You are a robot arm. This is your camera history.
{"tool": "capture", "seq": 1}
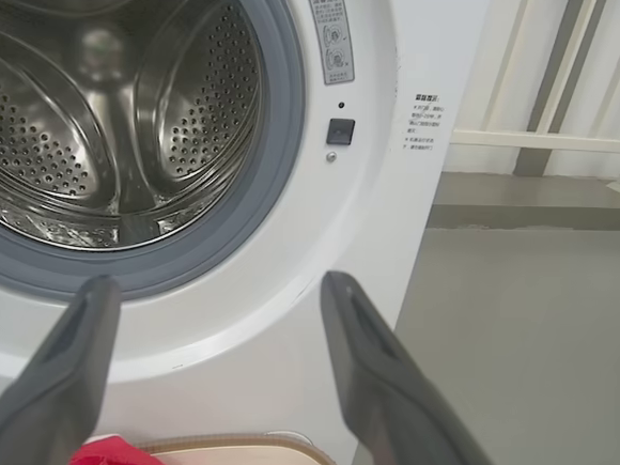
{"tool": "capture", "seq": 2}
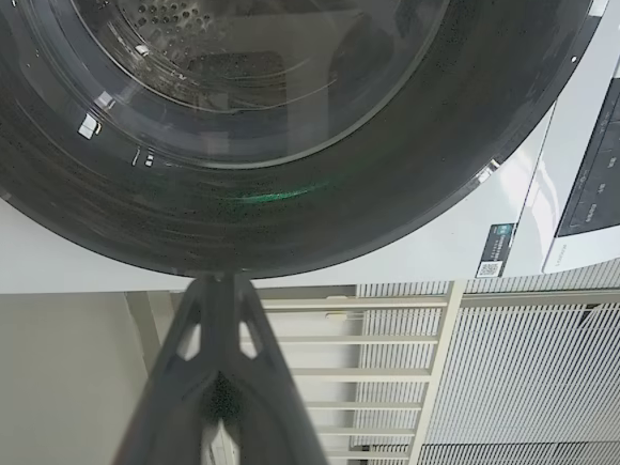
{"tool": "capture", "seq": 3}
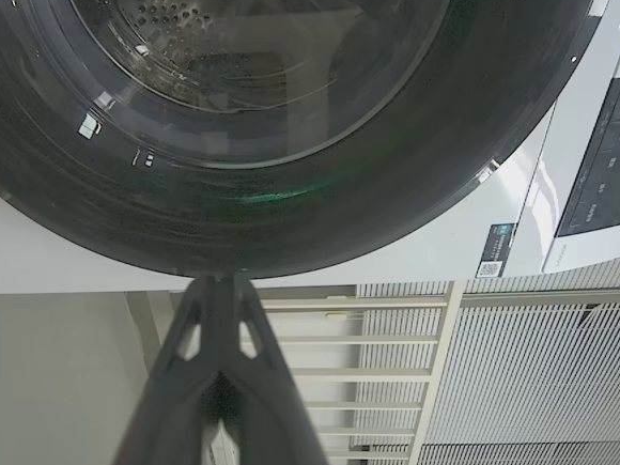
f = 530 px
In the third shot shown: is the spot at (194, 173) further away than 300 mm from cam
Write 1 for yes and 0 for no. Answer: 1
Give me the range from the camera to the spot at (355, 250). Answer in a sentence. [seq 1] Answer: The range from the camera to the spot at (355, 250) is 477 mm.
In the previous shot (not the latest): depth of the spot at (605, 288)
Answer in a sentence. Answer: The z-distance from the camera to the spot at (605, 288) is 1846 mm.
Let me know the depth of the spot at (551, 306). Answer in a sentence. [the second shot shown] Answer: The image puts the spot at (551, 306) at a depth of 1900 mm.
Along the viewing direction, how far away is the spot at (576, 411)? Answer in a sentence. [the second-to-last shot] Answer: The z-distance from the camera to the spot at (576, 411) is 2307 mm.
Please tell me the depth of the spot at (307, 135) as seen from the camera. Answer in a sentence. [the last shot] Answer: The distance between the lens and the spot at (307, 135) is 417 mm.
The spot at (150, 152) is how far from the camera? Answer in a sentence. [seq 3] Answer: The distance between the lens and the spot at (150, 152) is 412 mm.
